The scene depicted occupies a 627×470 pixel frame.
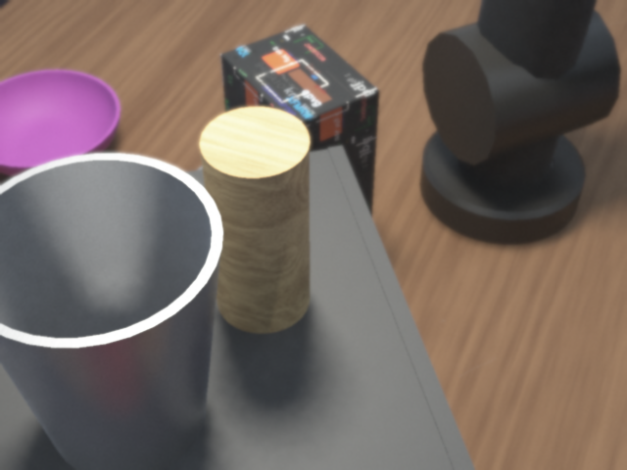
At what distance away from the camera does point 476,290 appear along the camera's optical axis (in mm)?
718

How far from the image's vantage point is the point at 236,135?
0.350 metres

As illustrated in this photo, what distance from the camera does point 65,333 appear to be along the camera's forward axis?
1.192 feet

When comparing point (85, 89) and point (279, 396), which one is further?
point (85, 89)

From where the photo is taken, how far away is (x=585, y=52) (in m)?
0.676

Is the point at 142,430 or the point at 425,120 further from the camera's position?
the point at 425,120

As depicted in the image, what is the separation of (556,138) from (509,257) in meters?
0.095

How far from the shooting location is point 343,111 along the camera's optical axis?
61.0 centimetres

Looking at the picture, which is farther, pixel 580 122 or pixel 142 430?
pixel 580 122

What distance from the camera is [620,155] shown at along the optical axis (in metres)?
0.824

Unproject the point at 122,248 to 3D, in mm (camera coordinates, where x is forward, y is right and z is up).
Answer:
(352, -69, -5)

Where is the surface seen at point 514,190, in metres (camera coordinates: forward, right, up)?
(0.741, 0.153, 0.034)

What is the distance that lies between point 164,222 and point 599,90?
44.1 centimetres

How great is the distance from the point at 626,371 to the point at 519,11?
0.254 meters

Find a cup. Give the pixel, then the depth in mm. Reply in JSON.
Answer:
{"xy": [103, 279], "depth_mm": 360}

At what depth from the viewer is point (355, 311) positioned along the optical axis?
1.324ft

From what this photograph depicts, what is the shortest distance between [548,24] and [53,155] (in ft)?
1.379

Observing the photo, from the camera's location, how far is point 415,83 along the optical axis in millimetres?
894
